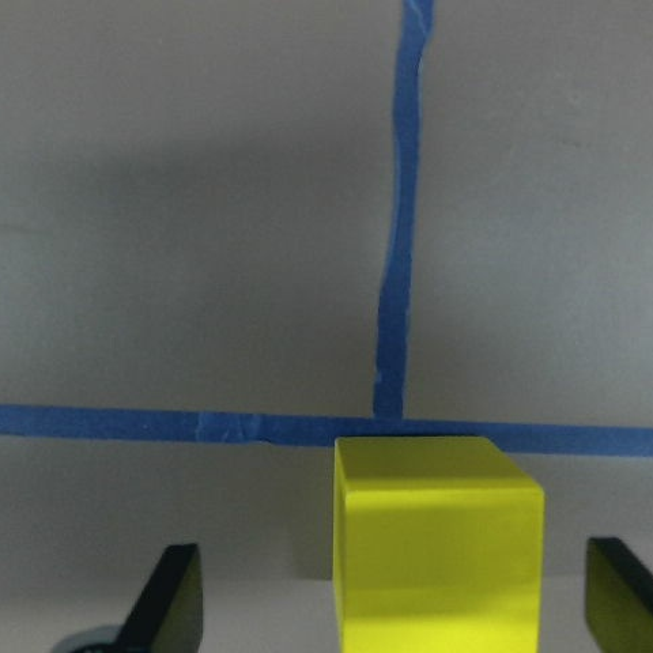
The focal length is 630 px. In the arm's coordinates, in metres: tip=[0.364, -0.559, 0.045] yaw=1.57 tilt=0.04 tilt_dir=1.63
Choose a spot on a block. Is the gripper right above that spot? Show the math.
Block: pixel (440, 517)
Going straight down, the gripper lands at: (388, 554)
Error right in the picture ≈ 0.013 m
Error up in the picture ≈ 0.010 m
Picture right, in the arm's axes = (cos(yaw), sin(yaw)) = (cos(1.57), sin(1.57)) = (0.001, 1.000)
Picture up, in the arm's axes = (-sin(yaw), cos(yaw)) = (-1.000, 0.001)
Move = error right · picture right + error up · picture up = 0.013 · (0.001, 1.000) + 0.010 · (-1.000, 0.001) = (-0.010, 0.013) m
Goal = tip + move = (0.364, -0.559) + (-0.010, 0.013) = (0.354, -0.546) m
Distance to move = √((-0.010)² + 0.013²) = 0.016 m
Lined up (within 0.02 m)? 0.016 < 0.02, so yes
